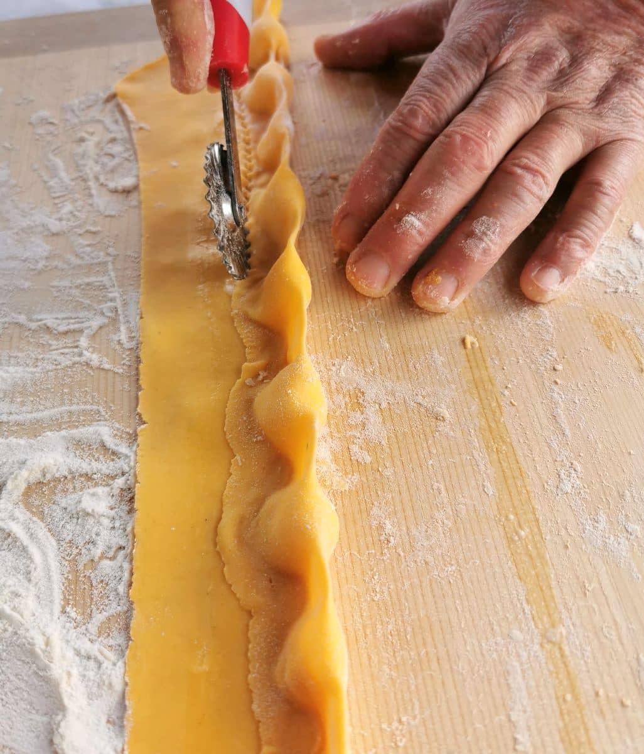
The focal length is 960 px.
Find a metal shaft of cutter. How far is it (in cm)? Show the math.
Position in the image: (231, 147)
Edge pixels: (223, 68), (240, 226)
Size in pixels = √((240 - 223)² + (226 - 68)²) = 159 px
Actual size ≈ 6.3 cm
Distance = focal length · actual size / size in pixels = 960 · 6.3 / 159 = 38.0 cm
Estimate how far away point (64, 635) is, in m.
0.318
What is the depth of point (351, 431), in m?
0.356
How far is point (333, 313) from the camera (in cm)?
38.7
